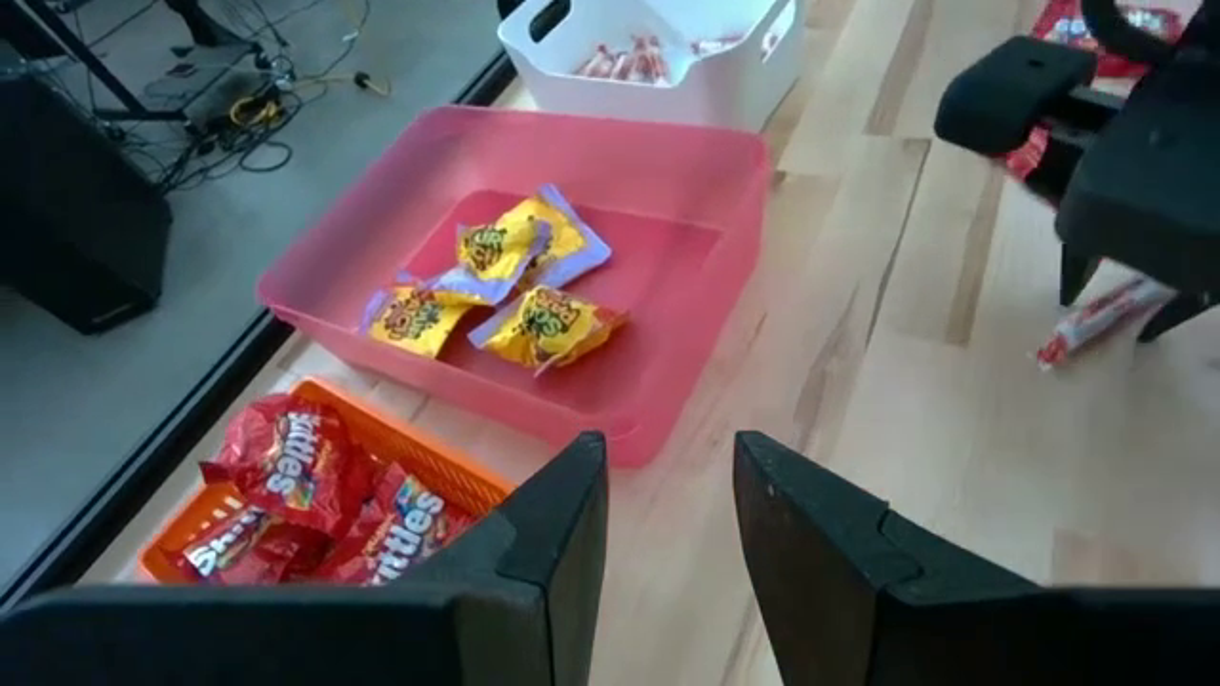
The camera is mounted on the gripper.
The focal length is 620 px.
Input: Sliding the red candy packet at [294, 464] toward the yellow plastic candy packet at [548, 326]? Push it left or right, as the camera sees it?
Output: right
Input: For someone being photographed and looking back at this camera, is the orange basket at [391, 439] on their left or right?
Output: right
